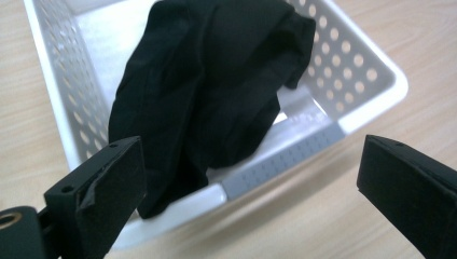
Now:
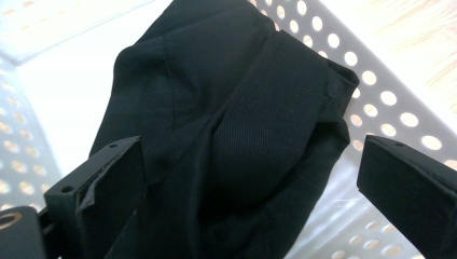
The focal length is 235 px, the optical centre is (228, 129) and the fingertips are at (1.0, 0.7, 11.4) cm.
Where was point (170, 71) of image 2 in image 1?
[189, 15]
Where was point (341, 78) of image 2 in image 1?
[302, 20]
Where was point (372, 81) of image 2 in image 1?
[324, 23]
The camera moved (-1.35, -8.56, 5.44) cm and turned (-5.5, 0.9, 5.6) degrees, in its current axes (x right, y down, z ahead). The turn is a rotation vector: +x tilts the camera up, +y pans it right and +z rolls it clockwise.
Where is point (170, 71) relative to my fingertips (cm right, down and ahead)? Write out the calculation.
In image 1: (189, 15)
Lens distortion: small
With the camera's turn undone = (189, 15) rotated by (5.5, -0.9, -5.6) degrees = (170, -10)
Disparity in y = -10 − 71 = -81 px
Pixels from centre = -10 − 129 = -139 px
Depth = (focal length × move down − pixels from centre × move ahead) / disparity = (235 × (-8.56) − (-139) × 5.44) / (-81) = (-2011.6 − (-756.16)) / (-81) = -1255.44 / (-81) = 15.5 cm
Right of the camera = (x − centre x) × depth / focal length = (170 − 228) × 15.5 / 235 = -3.8 cm
Down from the camera = (y − centre y) × depth / focal length = (71 − 129) × 15.5 / 235 = -3.8 cm
Offset = (right, down, depth) − fingertips = (-3.8, -3.8, 15.5) − (1.0, 0.7, 11.4) = (-4.8, -4.5, 4.1) cm
Would the fingertips close on that exact spot? no
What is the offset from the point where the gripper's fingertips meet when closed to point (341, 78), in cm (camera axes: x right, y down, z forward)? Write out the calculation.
In image 1: (302, 20)
Lens distortion: small
With the camera's turn undone = (302, 20) rotated by (5.5, -0.9, -5.6) degrees = (289, -15)
Disparity in y = -15 − 78 = -93 px
Pixels from centre = -15 − 129 = -144 px
Depth = (focal length × move down − pixels from centre × move ahead) / disparity = (235 × (-8.56) − (-144) × 5.44) / (-93) = (-2011.6 − (-783.36)) / (-93) = -1228.24 / (-93) = 13.2 cm
Right of the camera = (x − centre x) × depth / focal length = (341 − 228) × 13.2 / 235 = 6.3 cm
Down from the camera = (y − centre y) × depth / focal length = (78 − 129) × 13.2 / 235 = -2.9 cm
Offset = (right, down, depth) − fingertips = (6.3, -2.9, 13.2) − (1.0, 0.7, 11.4) = (5.3, -3.6, 1.8) cm
Would the fingertips close on that exact spot? no
